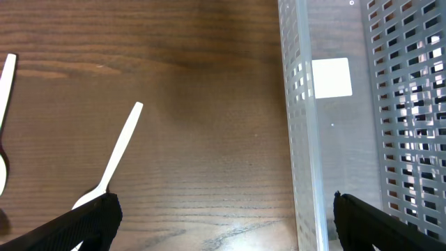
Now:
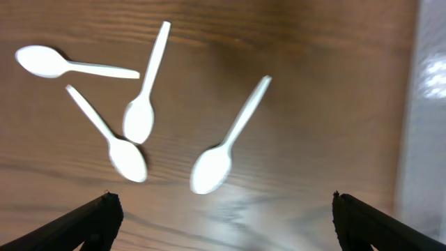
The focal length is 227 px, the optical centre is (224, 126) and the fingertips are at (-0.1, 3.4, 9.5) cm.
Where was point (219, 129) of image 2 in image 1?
[95, 169]
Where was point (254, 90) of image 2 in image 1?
[128, 120]
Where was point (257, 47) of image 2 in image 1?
[124, 71]
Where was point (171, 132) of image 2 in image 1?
[35, 184]
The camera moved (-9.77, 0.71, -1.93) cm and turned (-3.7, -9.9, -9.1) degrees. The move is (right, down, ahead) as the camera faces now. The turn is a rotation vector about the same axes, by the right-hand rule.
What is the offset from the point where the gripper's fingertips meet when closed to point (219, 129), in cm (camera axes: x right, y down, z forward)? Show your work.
Match in image 1: (95, 169)
Lens distortion: small
Corrected for the turn = (95, 169) rotated by (3.7, 9.9, 9.1) degrees = (140, 135)
Parallax in x = 140 - 219 = -79 px
Pixels from centre = 140 - 224 = -84 px
Depth = (focal length × move right - pixels from centre × move ahead) / parallax = (227 × (-9.77) - (-84) × (-1.93)) / (-79) = (-2217.79 - 162.12) / (-79) = -2379.91 / (-79) = 30.1 cm
Right of the camera = (x - centre x) × depth / focal length = (219 - 224) × 30.1 / 227 = -0.7 cm
Down from the camera = (y - centre y) × depth / focal length = (129 - 126) × 30.1 / 227 = 0.4 cm
From the fingertips = (right, down, depth) - fingertips = (-0.7, 0.4, 30.1) - (-0.1, 3.4, 9.5) = (-0.6, -3.0, 20.6) cm
Between the fingers? no
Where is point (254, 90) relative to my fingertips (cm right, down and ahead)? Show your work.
Match in image 1: (128, 120)
Lens distortion: small
Corrected for the turn = (128, 120) rotated by (3.7, 9.9, 9.1) degrees = (174, 95)
Parallax in x = 174 - 254 = -80 px
Pixels from centre = 174 - 224 = -50 px
Depth = (focal length × move right - pixels from centre × move ahead) / parallax = (227 × (-9.77) - (-50) × (-1.93)) / (-80) = (-2217.79 - 96.5) / (-80) = -2314.29 / (-80) = 28.9 cm
Right of the camera = (x - centre x) × depth / focal length = (254 - 224) × 28.9 / 227 = 3.8 cm
Down from the camera = (y - centre y) × depth / focal length = (90 - 126) × 28.9 / 227 = -4.6 cm
From the fingertips = (right, down, depth) - fingertips = (3.8, -4.6, 28.9) - (-0.1, 3.4, 9.5) = (3.9, -8.0, 19.4) cm
Between the fingers? no
